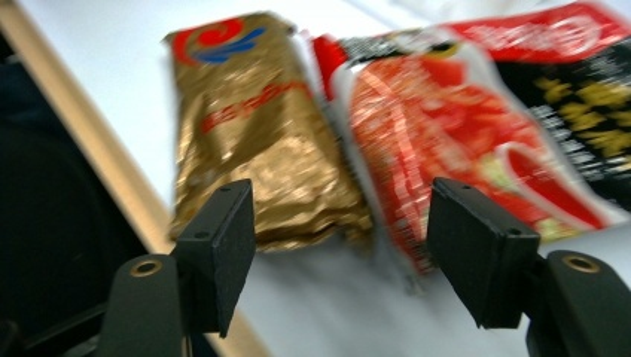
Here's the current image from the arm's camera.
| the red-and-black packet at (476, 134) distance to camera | 15.1 cm |
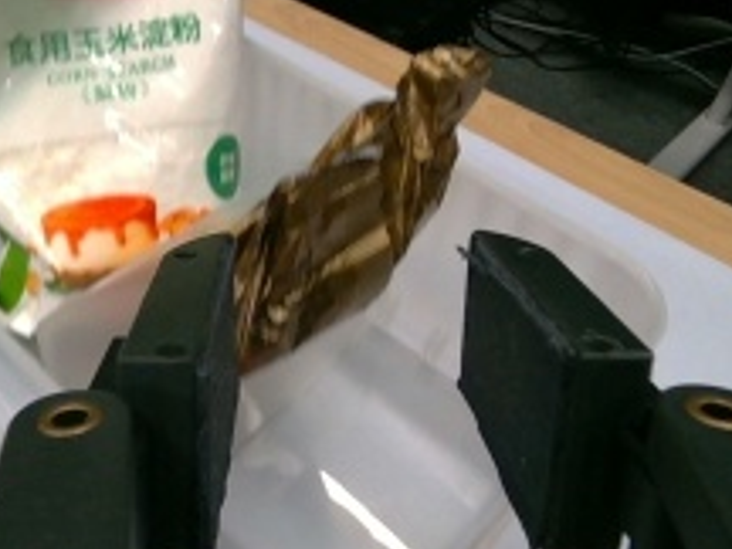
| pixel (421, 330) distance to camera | 30.7 cm |
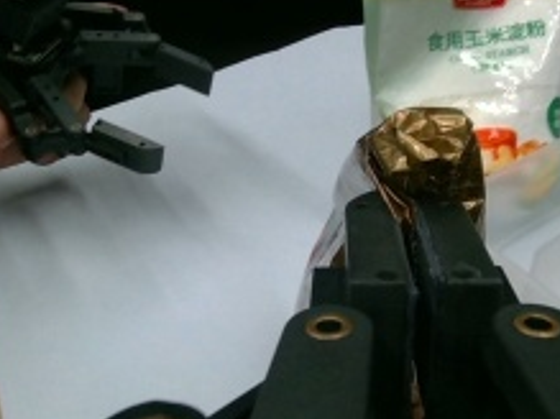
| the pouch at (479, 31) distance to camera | 31.8 cm |
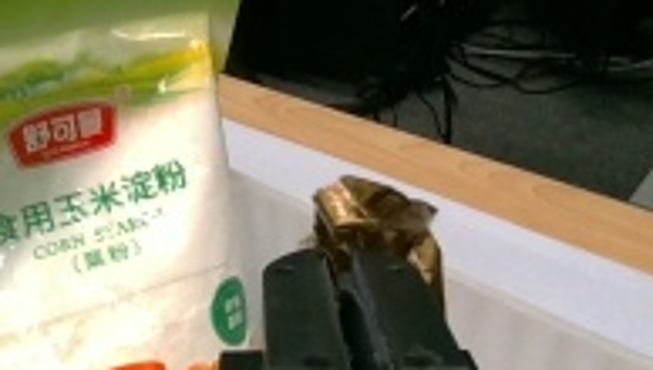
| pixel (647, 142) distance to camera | 161.4 cm |
